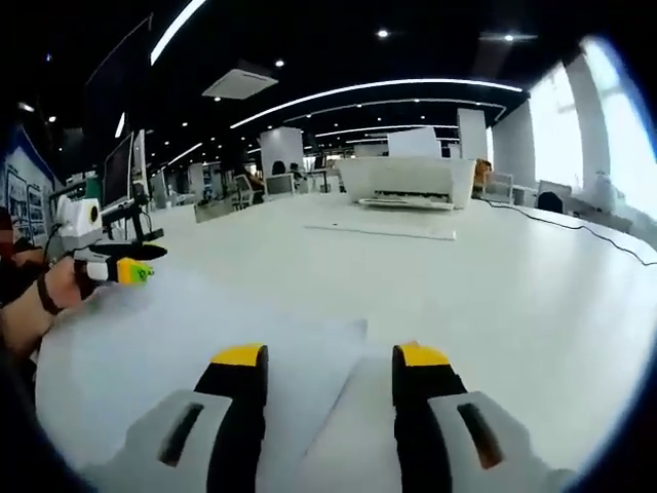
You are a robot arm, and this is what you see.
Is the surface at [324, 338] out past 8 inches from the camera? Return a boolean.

false

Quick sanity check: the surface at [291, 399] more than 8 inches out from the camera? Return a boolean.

false

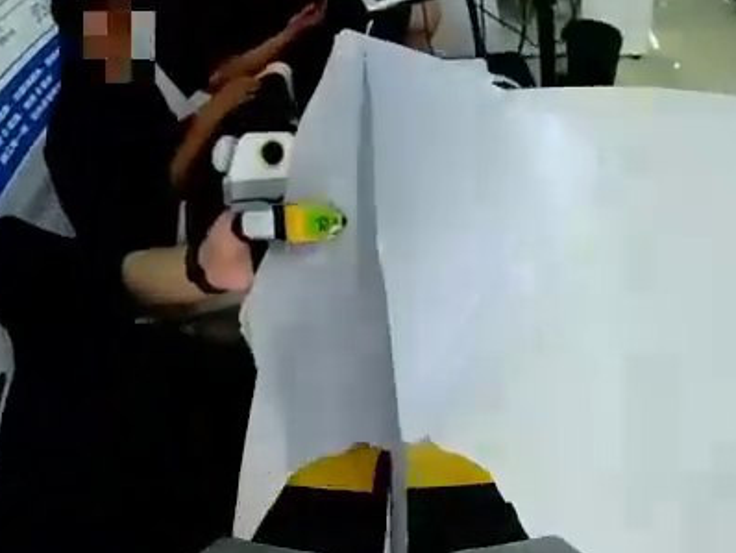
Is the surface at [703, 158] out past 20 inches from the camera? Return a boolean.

false

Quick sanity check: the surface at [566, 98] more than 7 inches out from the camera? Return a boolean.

true

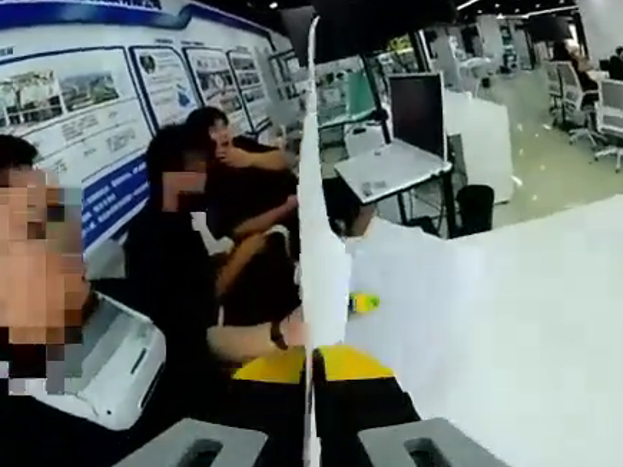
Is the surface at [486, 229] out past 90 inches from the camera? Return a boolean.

false

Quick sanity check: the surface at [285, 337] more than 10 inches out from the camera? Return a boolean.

true

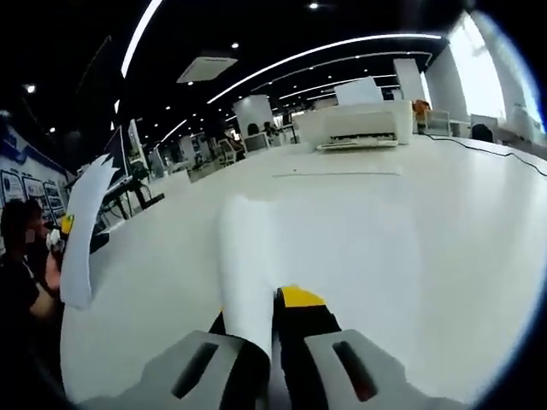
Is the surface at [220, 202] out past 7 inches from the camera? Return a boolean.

true

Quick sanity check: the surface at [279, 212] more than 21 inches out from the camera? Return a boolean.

false

